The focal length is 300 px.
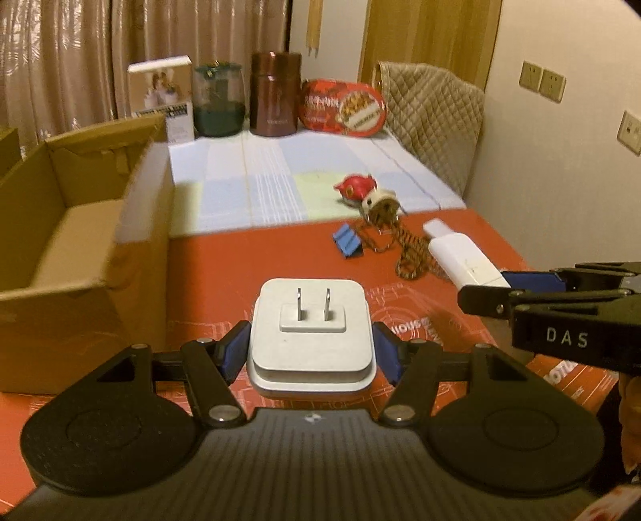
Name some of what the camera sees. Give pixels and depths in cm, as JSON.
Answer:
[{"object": "cardboard box", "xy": [80, 248], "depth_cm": 31.2}, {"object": "blue clip", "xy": [347, 240], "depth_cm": 35.8}]

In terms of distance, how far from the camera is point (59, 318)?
12.3 centimetres

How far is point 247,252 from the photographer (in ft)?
1.129

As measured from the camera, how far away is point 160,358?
0.087 m

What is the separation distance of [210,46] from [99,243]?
1.296 meters

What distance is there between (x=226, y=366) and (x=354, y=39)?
0.870 m

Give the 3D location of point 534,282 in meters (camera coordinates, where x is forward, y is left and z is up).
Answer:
(0.166, -0.153, -0.019)

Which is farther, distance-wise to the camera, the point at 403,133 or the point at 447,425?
the point at 403,133

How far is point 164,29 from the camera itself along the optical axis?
1006 millimetres

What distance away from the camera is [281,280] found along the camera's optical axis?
0.158 m

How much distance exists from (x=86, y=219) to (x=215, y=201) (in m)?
0.212

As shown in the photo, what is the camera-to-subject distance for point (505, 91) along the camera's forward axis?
2.417ft

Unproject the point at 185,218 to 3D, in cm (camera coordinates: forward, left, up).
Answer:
(38.3, 17.5, 5.0)

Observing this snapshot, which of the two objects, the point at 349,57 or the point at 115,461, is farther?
the point at 349,57

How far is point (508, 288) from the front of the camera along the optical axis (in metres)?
0.140

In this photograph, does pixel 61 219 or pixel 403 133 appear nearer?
pixel 61 219

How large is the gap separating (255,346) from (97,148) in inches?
16.11

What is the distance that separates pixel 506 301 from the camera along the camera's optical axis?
13.8 cm
